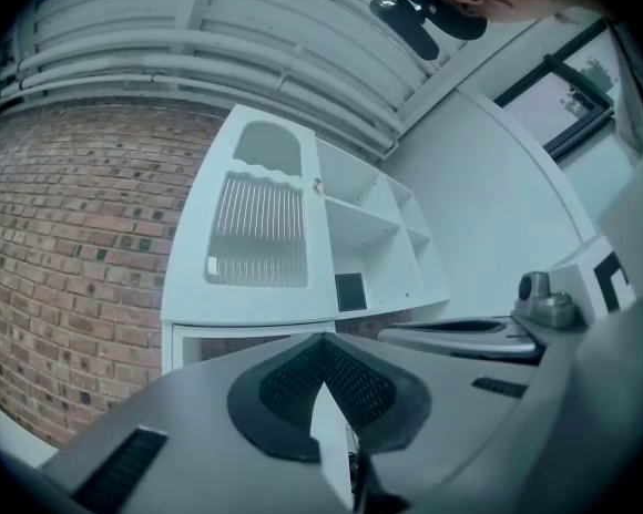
the point at (293,212) camera distance: 15 in.
the point at (395,339) depth value: 4 in.
farther from camera (the point at (343,345) vs the point at (271,136)): The point at (271,136).
the point at (171,274) compared to the point at (345,289), nearer: The point at (171,274).
the point at (435,122) z-depth: 40 in.
